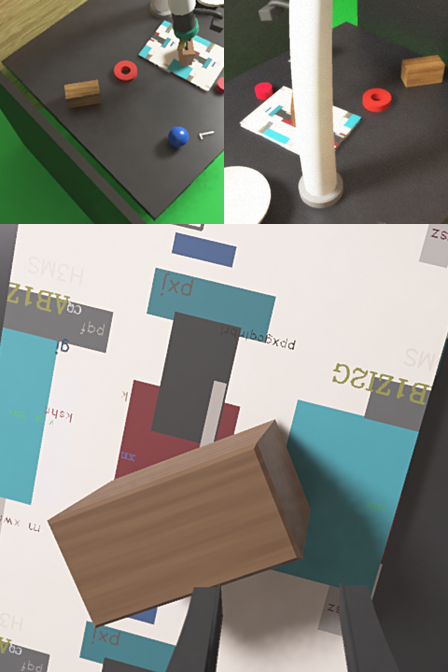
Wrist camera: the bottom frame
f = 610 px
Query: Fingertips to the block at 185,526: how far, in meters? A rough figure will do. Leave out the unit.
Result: 0.06
